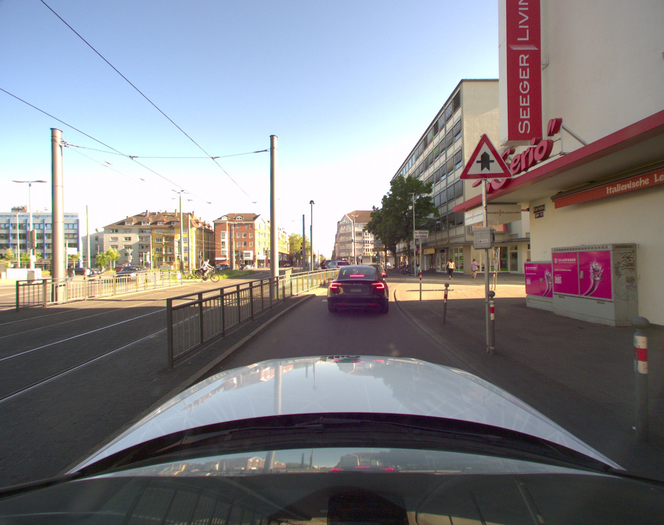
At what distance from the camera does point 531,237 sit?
7.89m

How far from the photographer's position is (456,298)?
9.74 meters

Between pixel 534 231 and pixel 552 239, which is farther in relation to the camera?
pixel 534 231

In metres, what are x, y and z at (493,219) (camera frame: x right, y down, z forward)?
(5.09, -1.35, 8.07)

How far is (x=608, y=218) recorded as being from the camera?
5.72 metres

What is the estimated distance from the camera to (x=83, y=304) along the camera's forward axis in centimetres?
914

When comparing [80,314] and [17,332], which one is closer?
[17,332]

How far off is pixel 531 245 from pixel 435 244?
26294 millimetres

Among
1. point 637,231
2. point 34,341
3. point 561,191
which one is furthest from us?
point 561,191

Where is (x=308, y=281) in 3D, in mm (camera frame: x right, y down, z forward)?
(-1328, 963, 11820)

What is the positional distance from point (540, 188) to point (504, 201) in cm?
142

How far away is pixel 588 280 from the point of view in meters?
5.68

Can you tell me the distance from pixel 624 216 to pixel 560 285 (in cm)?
192

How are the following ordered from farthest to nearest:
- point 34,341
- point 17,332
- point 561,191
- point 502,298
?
point 502,298 → point 561,191 → point 17,332 → point 34,341

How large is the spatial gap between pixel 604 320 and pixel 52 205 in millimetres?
17037

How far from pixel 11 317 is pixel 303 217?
68.7 ft

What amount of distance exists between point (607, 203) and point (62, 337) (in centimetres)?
1209

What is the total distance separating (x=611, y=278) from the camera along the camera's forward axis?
5.22 m

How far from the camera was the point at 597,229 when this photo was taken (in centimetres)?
596

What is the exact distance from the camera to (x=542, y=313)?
21.5 ft

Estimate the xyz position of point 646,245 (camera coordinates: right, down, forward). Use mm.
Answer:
(6255, -301, 5009)

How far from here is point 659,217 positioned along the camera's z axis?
15.8ft

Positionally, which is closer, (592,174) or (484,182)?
(484,182)
